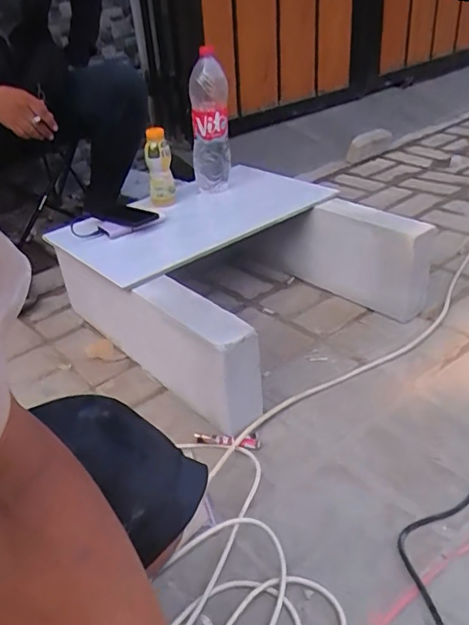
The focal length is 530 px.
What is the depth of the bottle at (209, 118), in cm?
122.2
